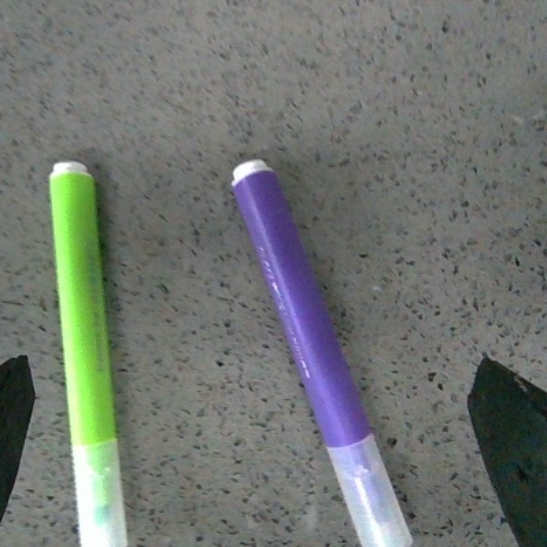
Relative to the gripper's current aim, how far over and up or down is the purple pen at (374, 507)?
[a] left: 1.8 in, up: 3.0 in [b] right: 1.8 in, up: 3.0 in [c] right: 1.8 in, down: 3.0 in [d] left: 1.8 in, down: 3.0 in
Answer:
c
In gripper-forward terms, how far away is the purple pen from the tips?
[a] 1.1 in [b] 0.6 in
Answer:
a
